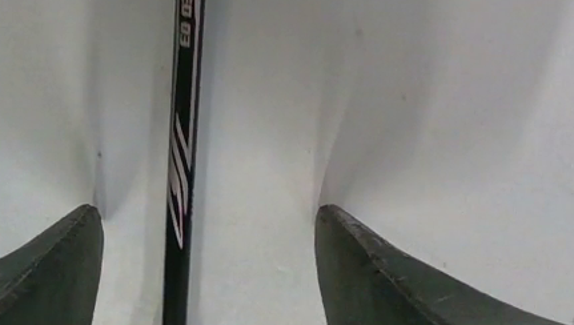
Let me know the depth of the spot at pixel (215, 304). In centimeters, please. 15.8 centimeters
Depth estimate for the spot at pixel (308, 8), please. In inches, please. 5.4 inches
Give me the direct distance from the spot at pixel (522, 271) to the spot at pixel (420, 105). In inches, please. 2.1 inches
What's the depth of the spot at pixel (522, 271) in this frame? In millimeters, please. 162 millimeters
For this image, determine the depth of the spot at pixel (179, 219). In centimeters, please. 14.8 centimeters
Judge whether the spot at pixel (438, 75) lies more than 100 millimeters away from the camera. yes
